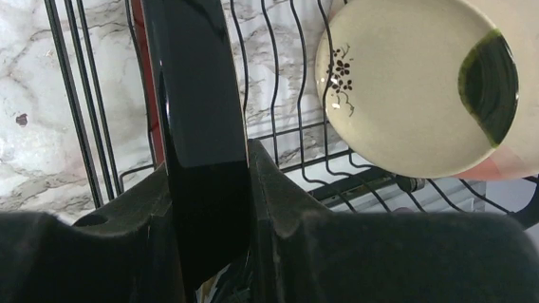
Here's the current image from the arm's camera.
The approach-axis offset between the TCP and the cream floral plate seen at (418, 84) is 0.112 m.
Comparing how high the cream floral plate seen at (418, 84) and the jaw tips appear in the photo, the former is higher.
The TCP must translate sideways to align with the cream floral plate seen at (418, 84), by 0.146 m right.
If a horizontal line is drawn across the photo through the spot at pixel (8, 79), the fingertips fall below it.
